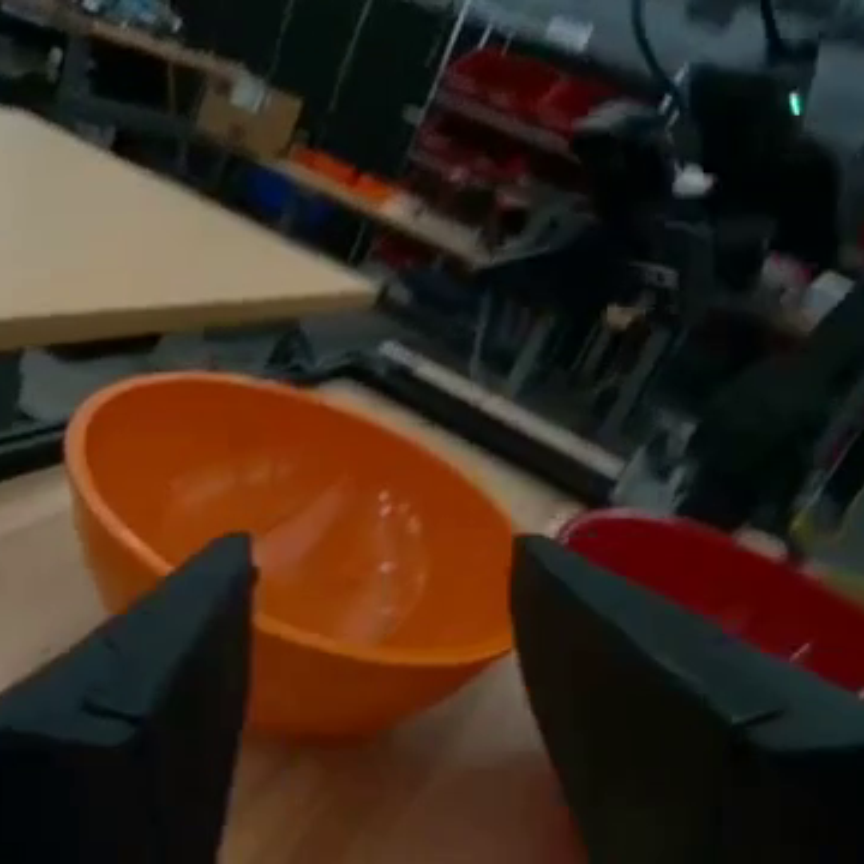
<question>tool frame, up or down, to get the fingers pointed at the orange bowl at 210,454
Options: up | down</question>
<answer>down</answer>
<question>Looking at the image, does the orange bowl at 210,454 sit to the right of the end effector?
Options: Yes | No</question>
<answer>No</answer>
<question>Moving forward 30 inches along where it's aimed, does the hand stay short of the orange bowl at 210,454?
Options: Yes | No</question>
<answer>No</answer>
